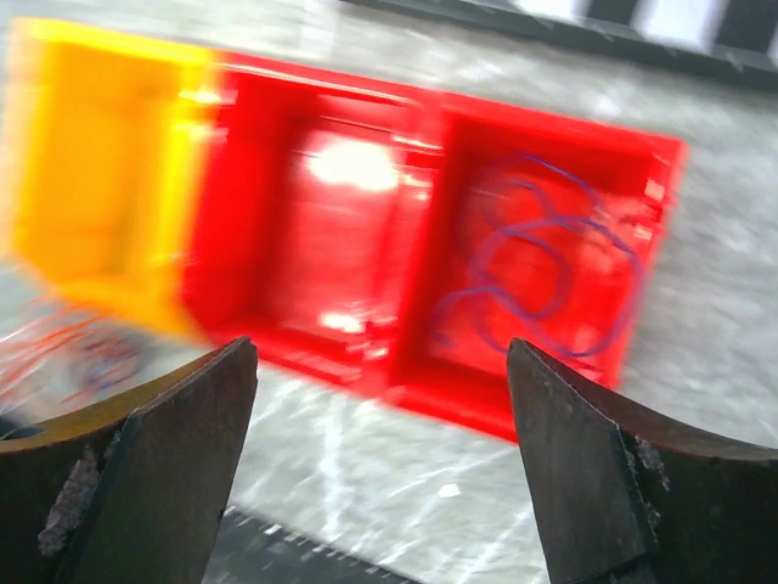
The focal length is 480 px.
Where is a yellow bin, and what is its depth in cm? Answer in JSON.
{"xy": [110, 114], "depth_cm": 33.2}
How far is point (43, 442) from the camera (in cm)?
6.8
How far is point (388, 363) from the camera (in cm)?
25.3
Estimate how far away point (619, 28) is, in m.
0.268
